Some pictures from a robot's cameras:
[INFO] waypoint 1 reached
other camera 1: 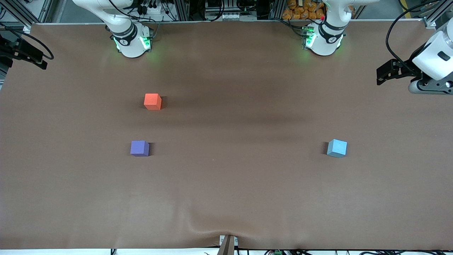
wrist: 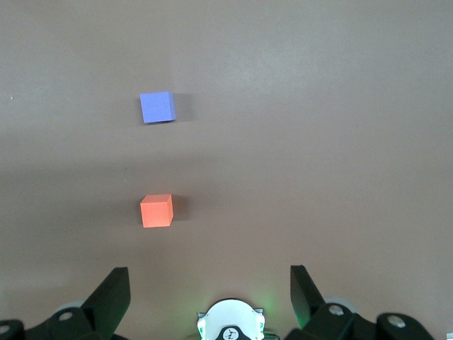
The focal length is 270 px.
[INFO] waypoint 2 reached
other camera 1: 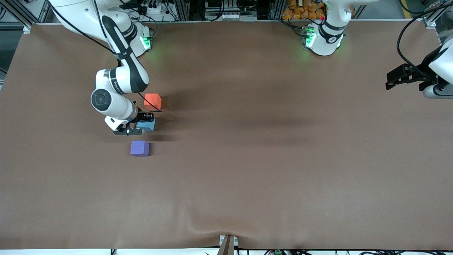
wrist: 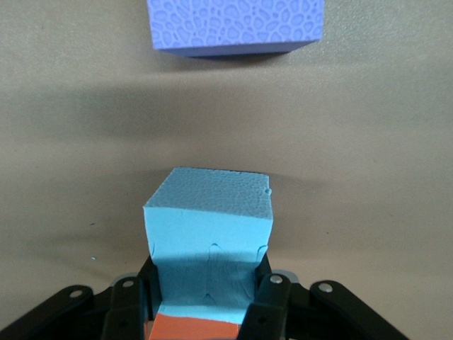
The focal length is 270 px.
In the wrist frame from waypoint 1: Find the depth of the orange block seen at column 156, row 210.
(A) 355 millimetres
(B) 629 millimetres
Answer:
(B) 629 millimetres
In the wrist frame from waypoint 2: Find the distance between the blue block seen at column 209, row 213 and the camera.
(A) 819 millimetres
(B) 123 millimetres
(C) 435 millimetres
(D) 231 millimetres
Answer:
(B) 123 millimetres
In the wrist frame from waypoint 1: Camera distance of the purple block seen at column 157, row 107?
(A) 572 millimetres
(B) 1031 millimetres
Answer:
(A) 572 millimetres
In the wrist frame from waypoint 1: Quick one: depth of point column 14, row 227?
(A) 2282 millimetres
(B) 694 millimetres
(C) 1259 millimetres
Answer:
(B) 694 millimetres
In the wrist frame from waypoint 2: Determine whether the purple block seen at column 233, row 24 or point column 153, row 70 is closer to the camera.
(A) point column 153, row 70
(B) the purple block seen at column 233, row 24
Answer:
(B) the purple block seen at column 233, row 24
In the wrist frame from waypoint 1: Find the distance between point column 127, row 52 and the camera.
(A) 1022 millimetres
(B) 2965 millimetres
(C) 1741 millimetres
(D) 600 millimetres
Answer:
(D) 600 millimetres
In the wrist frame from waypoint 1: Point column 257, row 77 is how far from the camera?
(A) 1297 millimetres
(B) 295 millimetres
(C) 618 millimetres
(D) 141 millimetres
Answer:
(C) 618 millimetres
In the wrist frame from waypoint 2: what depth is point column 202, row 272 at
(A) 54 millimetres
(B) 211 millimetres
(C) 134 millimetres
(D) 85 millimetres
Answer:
(C) 134 millimetres
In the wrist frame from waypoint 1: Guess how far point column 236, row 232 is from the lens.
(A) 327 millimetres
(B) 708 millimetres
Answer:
(B) 708 millimetres
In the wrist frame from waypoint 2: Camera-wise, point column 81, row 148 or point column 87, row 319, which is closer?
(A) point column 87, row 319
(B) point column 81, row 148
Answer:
(A) point column 87, row 319
